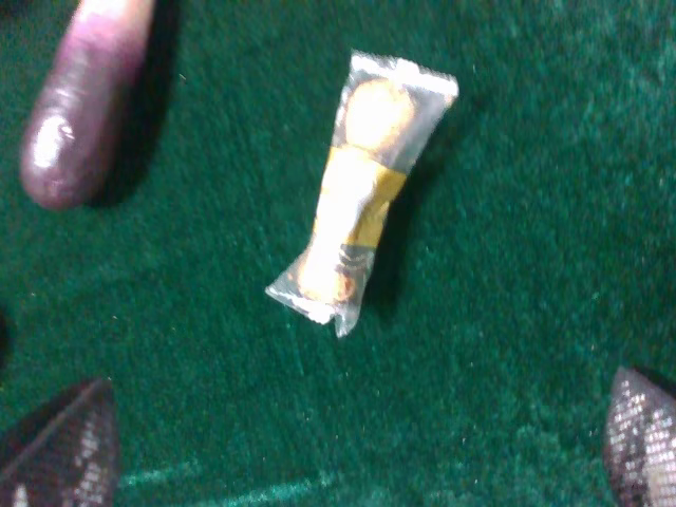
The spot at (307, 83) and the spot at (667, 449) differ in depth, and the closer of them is the spot at (667, 449).
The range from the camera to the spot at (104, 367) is 389 millimeters.
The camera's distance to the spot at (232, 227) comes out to 364 millimeters.
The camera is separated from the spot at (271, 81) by 354 millimeters.
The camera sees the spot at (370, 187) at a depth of 306 millimeters.
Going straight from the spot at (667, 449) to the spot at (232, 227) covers 291 millimeters.
